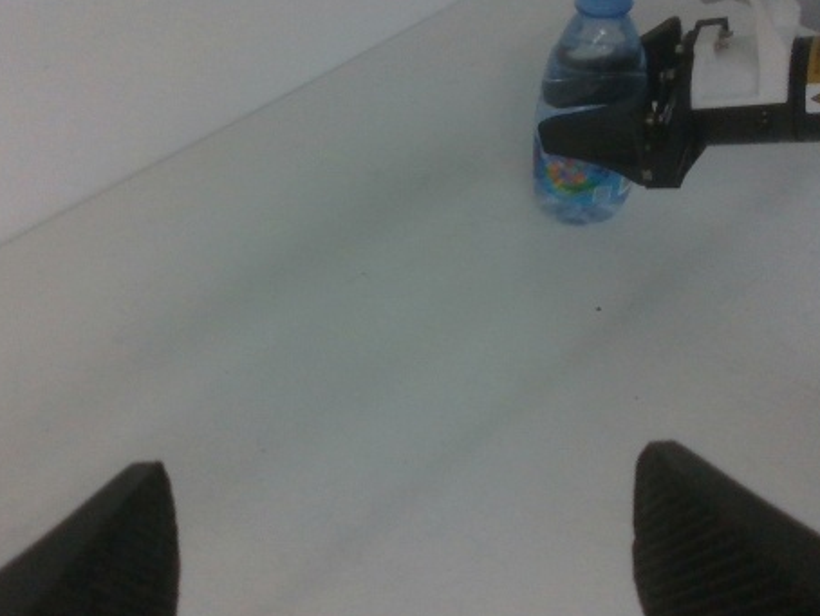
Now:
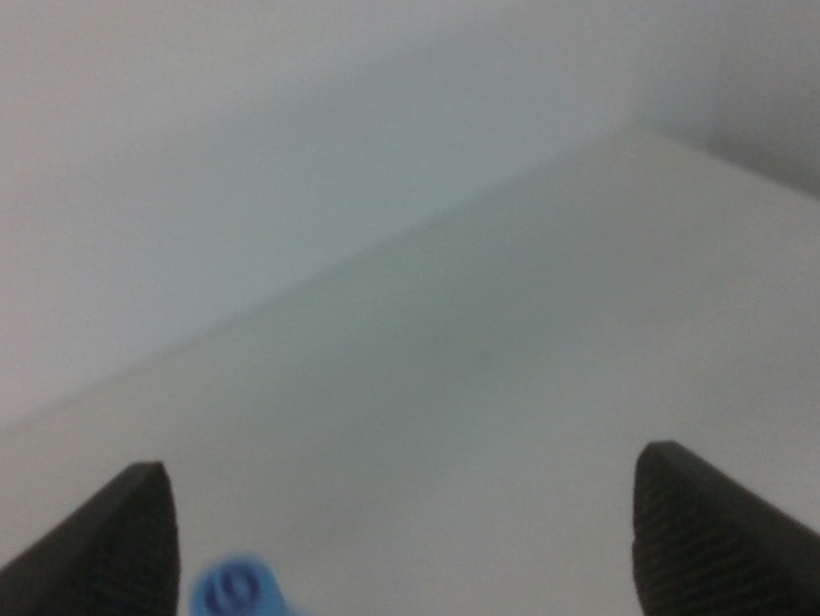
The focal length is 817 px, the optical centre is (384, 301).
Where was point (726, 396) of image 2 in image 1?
[659, 202]
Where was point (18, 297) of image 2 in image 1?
out of view
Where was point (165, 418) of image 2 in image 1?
[110, 258]
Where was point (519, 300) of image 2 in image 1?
[459, 124]
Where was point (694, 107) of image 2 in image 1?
out of view
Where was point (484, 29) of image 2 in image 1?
out of view
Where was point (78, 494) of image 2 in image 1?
[29, 333]
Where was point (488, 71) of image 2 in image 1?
out of view
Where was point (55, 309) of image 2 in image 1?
out of view
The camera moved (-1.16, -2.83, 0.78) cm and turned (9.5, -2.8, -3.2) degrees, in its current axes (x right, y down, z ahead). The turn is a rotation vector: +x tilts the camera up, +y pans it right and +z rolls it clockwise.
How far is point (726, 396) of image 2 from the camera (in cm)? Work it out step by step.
Same point in image 1: (659, 202)
Lens distortion: small
Corrected for the turn = (659, 202) rotated by (-9.5, 2.8, 3.2) degrees = (704, 354)
Shift in y = 354 - 396 = -42 px
Pixels from centre = 354 - 301 = 53 px
Depth = (focal length * move down - pixels from centre * move ahead) / shift = (817 * (-2.83) - 53 * 0.78) / (-42) = (-2312.11 - 41.34) / (-42) = -2353.45 / (-42) = 56.0 cm
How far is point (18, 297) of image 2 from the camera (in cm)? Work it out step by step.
Same point in image 1: out of view, so can't triangulate
Depth by eye ~ 55.8 cm
